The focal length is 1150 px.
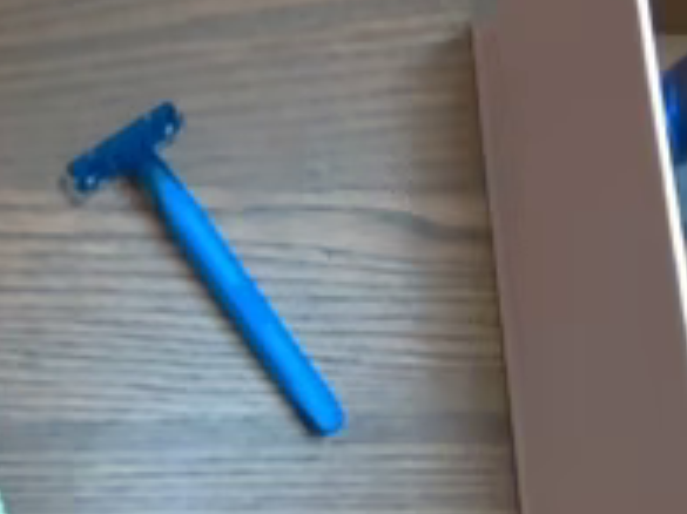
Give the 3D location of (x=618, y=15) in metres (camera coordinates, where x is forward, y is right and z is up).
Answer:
(0.311, 0.070, 0.063)

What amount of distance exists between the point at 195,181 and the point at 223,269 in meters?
0.037

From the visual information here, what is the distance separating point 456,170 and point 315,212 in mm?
52

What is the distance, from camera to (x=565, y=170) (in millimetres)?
337

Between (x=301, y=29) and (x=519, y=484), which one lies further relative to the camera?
(x=301, y=29)

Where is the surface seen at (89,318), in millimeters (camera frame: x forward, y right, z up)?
(342, -78, -19)

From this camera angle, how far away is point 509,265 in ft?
1.231

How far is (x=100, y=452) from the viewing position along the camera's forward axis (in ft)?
1.090

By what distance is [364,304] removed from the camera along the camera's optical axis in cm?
36.8

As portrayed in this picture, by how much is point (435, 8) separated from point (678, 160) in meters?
0.100

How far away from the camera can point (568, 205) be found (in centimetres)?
33.5

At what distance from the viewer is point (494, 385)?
37.3cm

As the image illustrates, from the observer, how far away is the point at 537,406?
0.353 meters

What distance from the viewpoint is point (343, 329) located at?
1.194ft

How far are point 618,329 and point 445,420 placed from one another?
7.6cm

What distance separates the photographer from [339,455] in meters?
0.352

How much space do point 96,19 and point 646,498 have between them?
222 mm

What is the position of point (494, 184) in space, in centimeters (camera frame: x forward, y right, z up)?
(38.5, 4.8, 2.3)

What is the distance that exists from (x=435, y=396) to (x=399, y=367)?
1.4cm

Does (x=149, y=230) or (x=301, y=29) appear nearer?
(x=149, y=230)
